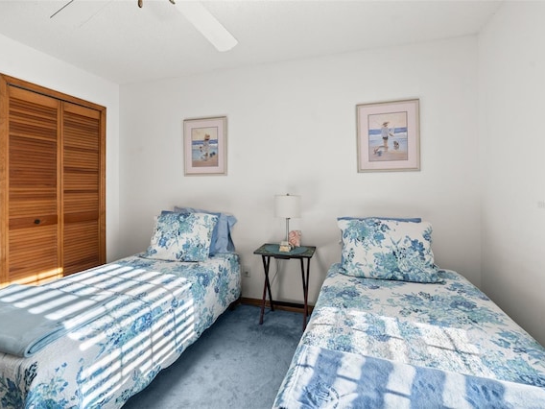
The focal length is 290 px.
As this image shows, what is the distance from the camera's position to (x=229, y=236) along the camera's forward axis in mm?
2985

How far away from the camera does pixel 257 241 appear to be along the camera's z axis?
3.02m

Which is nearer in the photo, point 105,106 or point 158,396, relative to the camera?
point 158,396

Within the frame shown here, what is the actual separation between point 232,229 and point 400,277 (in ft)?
5.53

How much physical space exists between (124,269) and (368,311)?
186cm

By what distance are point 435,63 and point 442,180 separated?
3.33 ft

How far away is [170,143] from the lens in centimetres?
330

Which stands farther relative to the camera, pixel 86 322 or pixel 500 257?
pixel 500 257

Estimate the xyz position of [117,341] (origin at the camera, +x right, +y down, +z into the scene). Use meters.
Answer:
(-0.79, 0.69, 1.44)

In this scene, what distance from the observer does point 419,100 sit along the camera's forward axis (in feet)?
8.44

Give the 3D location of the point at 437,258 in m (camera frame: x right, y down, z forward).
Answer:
(1.45, 0.48, 2.59)

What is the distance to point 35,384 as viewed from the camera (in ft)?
3.56

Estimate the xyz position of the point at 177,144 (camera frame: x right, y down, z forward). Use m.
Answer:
(-1.10, -0.69, 3.28)

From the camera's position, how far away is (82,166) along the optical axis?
3067mm

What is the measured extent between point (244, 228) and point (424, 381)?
2.27m

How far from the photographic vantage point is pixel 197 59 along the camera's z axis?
2.83 meters

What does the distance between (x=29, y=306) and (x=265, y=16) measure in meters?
2.39

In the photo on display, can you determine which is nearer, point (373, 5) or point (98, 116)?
point (373, 5)

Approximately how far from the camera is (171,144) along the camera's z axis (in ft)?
10.8

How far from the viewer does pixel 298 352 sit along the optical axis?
117 centimetres

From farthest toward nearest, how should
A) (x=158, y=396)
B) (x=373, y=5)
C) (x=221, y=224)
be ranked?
1. (x=221, y=224)
2. (x=373, y=5)
3. (x=158, y=396)

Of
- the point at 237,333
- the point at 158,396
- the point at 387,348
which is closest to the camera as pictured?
the point at 387,348

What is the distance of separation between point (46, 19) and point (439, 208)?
138 inches
